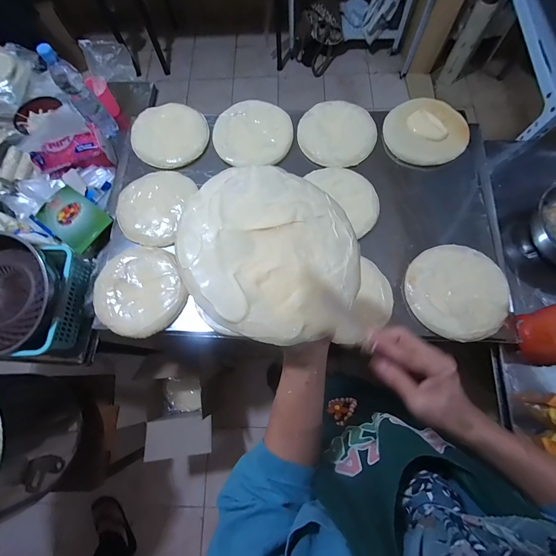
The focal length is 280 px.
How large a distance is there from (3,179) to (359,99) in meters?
1.858

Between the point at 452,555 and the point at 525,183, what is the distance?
0.883 m

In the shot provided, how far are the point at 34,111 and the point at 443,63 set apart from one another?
2.132 m

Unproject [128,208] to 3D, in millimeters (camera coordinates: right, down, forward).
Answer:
(-357, -167, 661)

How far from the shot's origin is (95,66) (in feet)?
2.591

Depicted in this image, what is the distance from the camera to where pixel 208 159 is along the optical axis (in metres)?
0.729

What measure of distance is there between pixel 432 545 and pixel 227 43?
2.526 m

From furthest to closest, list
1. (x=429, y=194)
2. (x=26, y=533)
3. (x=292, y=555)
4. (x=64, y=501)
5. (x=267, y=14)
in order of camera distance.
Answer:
(x=267, y=14), (x=26, y=533), (x=64, y=501), (x=429, y=194), (x=292, y=555)

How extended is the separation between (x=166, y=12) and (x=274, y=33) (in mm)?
879

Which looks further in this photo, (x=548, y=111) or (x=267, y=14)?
(x=267, y=14)

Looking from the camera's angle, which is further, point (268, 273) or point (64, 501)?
point (64, 501)

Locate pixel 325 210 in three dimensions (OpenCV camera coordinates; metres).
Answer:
(0.054, -0.076, 0.311)

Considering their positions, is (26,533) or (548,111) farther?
(26,533)

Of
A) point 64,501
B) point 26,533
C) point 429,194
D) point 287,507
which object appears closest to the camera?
point 287,507

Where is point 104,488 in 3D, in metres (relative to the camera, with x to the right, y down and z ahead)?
(-0.718, 0.869, 1.144)

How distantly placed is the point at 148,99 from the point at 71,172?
0.388m

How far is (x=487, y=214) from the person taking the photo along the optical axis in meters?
0.658

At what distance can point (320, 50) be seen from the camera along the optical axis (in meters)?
1.752

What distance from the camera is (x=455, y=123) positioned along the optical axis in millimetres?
696

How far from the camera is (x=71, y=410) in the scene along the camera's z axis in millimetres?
762

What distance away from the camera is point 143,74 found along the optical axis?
183.2cm

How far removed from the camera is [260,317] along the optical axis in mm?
241

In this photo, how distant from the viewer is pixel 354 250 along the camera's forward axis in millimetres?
305
